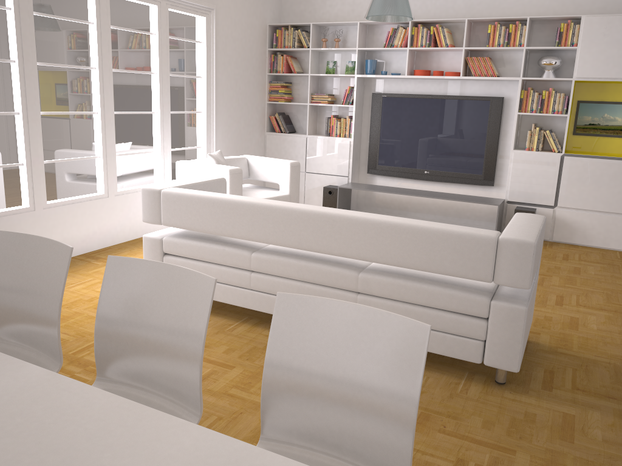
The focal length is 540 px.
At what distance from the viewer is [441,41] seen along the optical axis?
6459 mm

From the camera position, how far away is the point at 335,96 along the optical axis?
741 centimetres

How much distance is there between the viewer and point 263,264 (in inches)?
136

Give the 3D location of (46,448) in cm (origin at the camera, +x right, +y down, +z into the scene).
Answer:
(-59, 50, 120)

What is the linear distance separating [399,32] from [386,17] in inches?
61.5

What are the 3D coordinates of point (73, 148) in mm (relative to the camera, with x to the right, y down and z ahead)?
(-2147, -665, 4874)

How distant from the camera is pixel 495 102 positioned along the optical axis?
643cm

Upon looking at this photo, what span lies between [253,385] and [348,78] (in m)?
5.29

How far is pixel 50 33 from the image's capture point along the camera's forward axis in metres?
4.51

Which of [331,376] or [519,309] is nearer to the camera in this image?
[331,376]

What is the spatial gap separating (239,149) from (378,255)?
4.43 m

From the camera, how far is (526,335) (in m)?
3.01

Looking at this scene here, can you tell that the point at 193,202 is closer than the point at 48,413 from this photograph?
No

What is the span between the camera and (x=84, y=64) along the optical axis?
4858 millimetres

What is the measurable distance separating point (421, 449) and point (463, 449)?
0.19m

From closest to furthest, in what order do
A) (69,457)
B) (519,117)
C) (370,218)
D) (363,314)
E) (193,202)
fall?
1. (69,457)
2. (363,314)
3. (370,218)
4. (193,202)
5. (519,117)

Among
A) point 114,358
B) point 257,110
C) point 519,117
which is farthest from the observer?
point 257,110

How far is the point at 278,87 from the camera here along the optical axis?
755cm

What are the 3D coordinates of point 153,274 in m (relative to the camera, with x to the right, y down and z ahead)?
(-0.55, 0.18, 1.88)

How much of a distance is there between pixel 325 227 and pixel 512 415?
1405mm

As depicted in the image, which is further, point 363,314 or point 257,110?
point 257,110

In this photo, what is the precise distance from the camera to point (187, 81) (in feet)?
20.1

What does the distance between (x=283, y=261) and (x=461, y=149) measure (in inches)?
160
